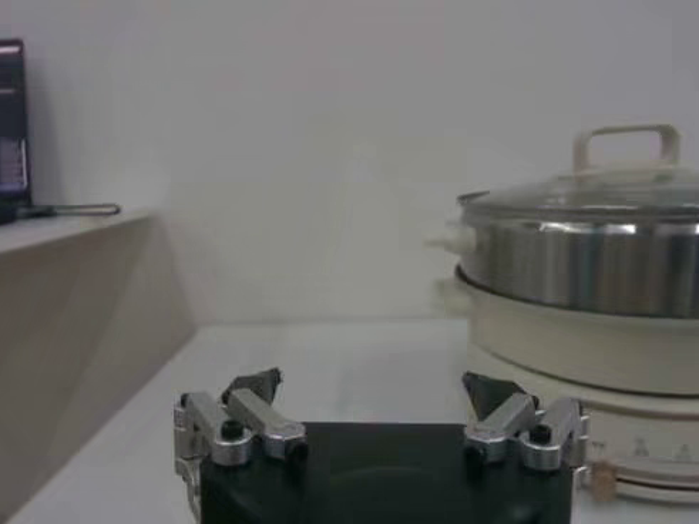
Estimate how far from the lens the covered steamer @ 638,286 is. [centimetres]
30.6 cm
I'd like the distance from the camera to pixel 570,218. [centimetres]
32.6 cm
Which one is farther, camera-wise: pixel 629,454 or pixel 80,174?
pixel 80,174
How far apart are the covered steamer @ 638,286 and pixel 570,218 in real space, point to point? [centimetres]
6.3 cm
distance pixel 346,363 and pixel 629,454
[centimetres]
34.9 cm
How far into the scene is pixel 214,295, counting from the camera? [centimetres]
77.7 cm
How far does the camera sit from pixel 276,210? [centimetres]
74.5 cm
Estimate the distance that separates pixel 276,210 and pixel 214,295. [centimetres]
17.8 cm
